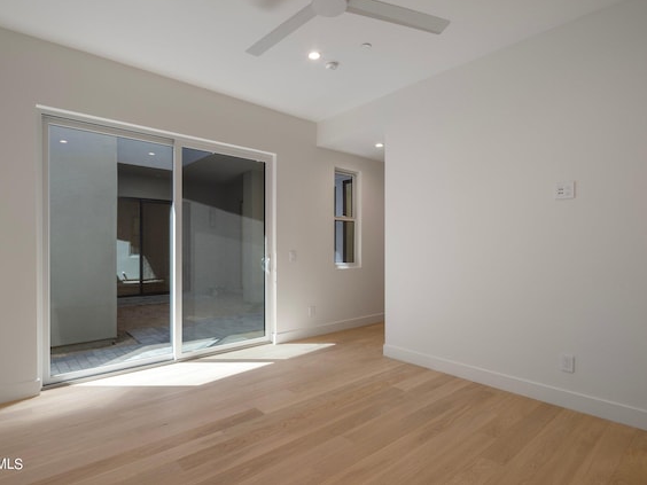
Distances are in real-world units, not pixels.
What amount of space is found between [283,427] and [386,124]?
10.0 ft

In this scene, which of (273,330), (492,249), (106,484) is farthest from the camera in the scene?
(273,330)

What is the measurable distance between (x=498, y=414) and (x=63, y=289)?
3.51m

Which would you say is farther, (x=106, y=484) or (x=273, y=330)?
(x=273, y=330)

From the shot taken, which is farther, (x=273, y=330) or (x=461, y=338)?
(x=273, y=330)

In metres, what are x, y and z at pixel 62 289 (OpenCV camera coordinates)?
(-2.21, 0.40, 3.03)

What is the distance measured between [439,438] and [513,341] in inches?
46.1

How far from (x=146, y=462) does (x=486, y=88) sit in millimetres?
3604

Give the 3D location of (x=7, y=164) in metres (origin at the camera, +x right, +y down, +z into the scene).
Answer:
(-2.35, -0.58, 2.64)

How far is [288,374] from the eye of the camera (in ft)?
10.9

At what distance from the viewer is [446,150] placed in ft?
11.3

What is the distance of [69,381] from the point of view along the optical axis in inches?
119

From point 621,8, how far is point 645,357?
7.40ft

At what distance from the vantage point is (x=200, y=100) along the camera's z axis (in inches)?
145

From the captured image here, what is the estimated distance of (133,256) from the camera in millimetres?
3420

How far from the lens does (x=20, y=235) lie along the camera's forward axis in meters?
2.69

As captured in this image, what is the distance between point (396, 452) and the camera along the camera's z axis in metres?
2.09

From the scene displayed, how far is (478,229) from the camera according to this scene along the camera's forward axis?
3206 mm

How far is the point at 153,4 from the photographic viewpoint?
2.39 m

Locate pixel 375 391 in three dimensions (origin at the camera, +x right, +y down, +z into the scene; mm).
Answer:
(409, 1179, 2945)

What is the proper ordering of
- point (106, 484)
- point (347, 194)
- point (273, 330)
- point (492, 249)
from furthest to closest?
1. point (347, 194)
2. point (273, 330)
3. point (492, 249)
4. point (106, 484)

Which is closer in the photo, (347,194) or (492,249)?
(492,249)

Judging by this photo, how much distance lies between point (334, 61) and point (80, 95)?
214 centimetres
